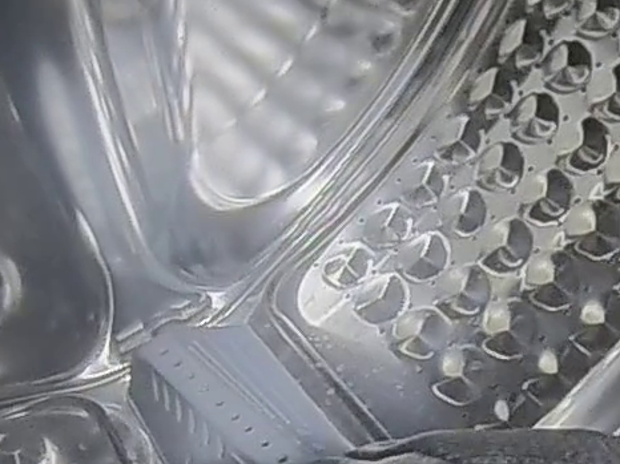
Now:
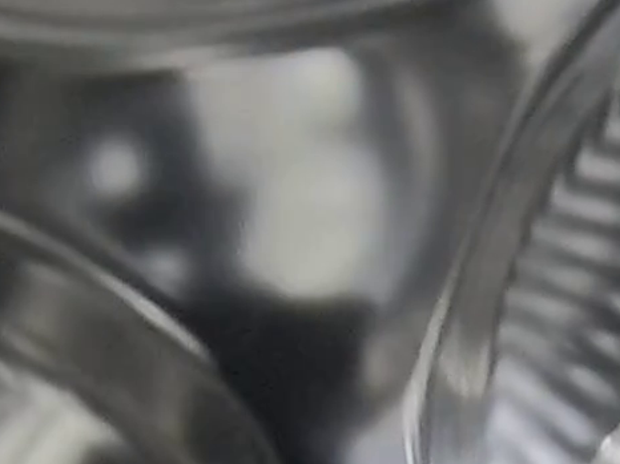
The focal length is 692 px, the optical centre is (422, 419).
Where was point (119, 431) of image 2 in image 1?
out of view
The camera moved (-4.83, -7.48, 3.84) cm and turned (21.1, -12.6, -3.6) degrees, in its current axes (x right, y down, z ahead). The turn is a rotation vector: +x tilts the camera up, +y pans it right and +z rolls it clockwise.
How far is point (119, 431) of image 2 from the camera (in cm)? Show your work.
Match in image 1: out of view, so can't triangulate
Depth by eye ≈ 17.1 cm
